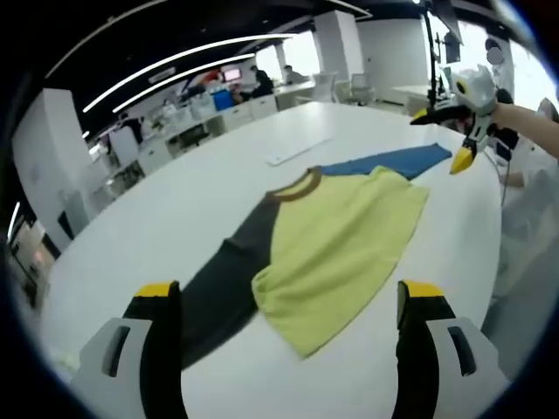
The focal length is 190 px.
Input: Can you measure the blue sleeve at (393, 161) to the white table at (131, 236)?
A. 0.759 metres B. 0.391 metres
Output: A.
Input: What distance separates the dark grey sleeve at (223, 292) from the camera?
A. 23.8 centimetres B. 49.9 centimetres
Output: A.
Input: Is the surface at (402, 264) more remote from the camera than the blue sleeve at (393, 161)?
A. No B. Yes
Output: A.
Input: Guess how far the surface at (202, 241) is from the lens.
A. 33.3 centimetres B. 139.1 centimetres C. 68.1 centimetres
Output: A.
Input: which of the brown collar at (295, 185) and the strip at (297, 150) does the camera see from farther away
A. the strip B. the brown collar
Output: A.
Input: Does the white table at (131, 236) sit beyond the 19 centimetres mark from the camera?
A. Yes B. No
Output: A.
